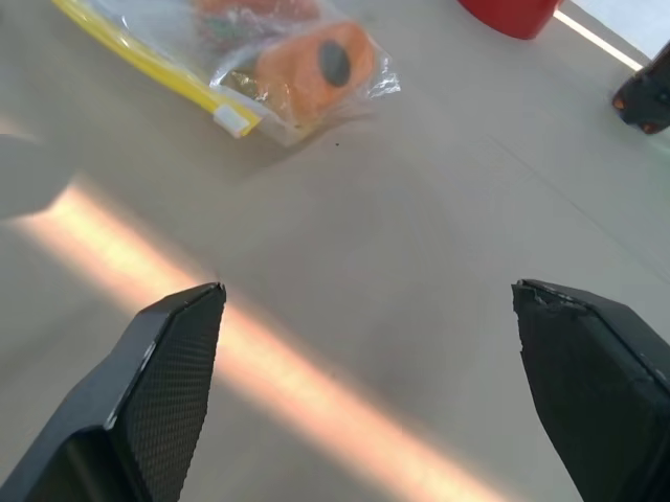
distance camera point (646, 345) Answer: About 6.3 cm
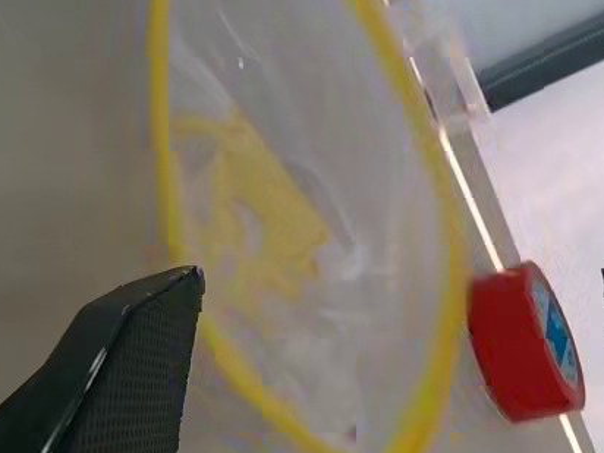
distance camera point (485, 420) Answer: About 34.7 cm
